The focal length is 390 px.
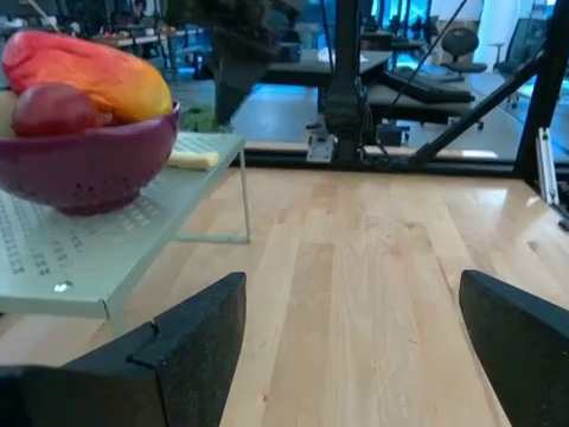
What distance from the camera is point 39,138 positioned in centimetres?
22.8

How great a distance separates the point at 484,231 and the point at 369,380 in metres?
0.340

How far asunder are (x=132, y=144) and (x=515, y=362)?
234mm

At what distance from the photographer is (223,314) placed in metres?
0.086

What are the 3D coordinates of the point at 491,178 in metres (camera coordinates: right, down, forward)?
(0.417, -0.071, 0.740)

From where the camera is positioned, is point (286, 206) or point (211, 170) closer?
point (211, 170)

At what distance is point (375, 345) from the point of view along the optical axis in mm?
368

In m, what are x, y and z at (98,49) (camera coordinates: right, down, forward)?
(-0.123, -0.109, 0.265)

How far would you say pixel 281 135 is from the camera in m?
3.191

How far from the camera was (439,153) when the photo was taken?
832mm

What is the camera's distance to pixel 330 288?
17.74 inches

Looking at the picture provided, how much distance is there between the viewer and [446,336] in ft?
1.228

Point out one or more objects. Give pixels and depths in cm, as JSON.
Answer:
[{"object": "purple bowl", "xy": [64, 178], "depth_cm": 24.3}, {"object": "fruit", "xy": [89, 71], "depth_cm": 25.7}, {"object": "pale green shelf", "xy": [5, 256], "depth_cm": 25.2}]

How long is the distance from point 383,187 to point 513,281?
30.6 cm

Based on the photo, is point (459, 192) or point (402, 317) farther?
point (459, 192)

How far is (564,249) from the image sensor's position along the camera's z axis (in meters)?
0.506

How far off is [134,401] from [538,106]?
2.712 ft

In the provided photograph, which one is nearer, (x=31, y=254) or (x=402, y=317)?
(x=31, y=254)
